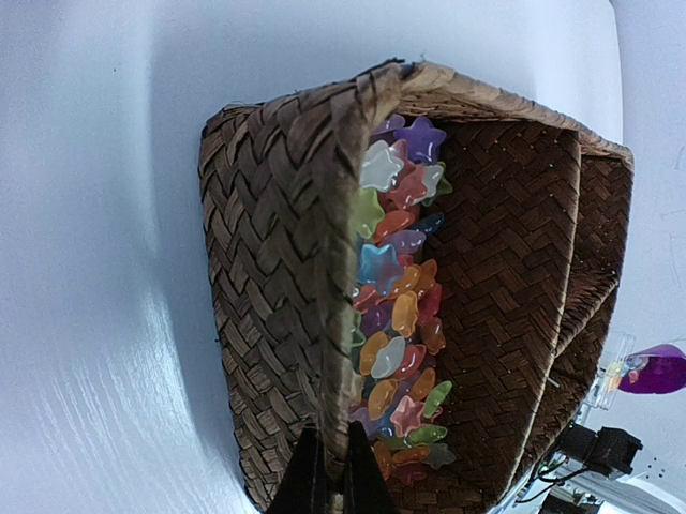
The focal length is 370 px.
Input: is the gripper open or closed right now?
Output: it looks closed or nearly closed, with the black fingers close together.
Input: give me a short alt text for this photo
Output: woven basket holding colorful star-shaped pieces
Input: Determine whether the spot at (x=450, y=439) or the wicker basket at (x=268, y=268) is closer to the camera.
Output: the wicker basket at (x=268, y=268)
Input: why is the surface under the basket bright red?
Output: it isn't red, it's whitish
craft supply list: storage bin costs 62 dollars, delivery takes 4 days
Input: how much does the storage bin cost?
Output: the storage bin costs 62 dollars.
